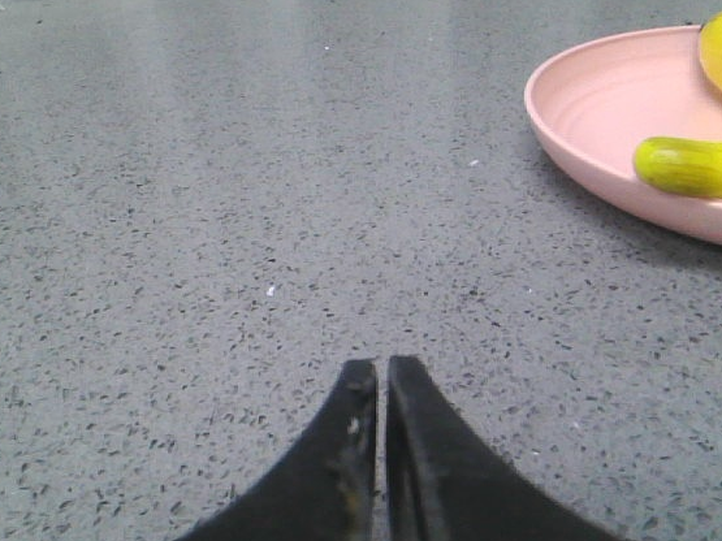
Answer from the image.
I want to know how far the spot at pixel (86, 526) is from the camera.
a: 2.5 in
b: 6.0 in
c: 3.9 in
b
How far does the camera sit from the spot at pixel (12, 161)?
a: 8.7 in
b: 12.6 in
c: 18.3 in
b
Would you say the spot at pixel (505, 228) is behind the spot at pixel (44, 111), depth-wise, from the camera's view?
a: Yes
b: No
b
